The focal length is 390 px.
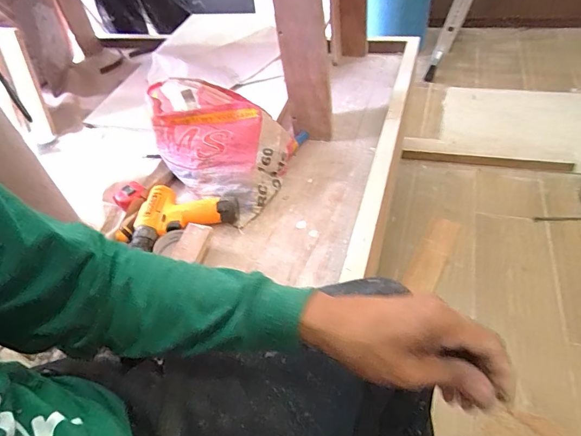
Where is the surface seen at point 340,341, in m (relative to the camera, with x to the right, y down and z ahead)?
(0.040, 0.099, 0.316)

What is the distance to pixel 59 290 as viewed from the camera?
0.327 meters

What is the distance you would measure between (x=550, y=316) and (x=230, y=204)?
856 millimetres

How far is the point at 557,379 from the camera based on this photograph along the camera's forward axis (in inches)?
34.39

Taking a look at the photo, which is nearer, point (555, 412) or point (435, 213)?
point (555, 412)

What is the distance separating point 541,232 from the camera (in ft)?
3.911

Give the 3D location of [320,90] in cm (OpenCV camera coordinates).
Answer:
(6.8, -29.3, 88.4)

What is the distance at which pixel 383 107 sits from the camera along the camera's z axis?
1.046 metres

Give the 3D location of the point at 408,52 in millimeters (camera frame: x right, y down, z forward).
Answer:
(387, -541, 1256)

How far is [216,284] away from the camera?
1.210ft

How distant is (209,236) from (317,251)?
0.667ft

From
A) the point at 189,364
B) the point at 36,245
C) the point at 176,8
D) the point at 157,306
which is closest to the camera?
the point at 36,245

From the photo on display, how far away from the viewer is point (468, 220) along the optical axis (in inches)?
48.91

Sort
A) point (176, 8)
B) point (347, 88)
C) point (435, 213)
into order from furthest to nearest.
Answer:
point (176, 8) → point (435, 213) → point (347, 88)

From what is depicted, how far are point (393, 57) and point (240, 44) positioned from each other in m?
0.539

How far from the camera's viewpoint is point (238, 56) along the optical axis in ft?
4.348

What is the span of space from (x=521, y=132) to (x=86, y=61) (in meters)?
1.810

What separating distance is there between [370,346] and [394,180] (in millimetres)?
1201

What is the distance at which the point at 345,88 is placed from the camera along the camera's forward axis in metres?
1.150

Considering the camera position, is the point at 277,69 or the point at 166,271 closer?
the point at 166,271

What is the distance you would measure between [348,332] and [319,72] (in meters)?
0.674

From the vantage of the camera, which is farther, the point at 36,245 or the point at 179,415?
the point at 179,415

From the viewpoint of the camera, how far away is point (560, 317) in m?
0.987
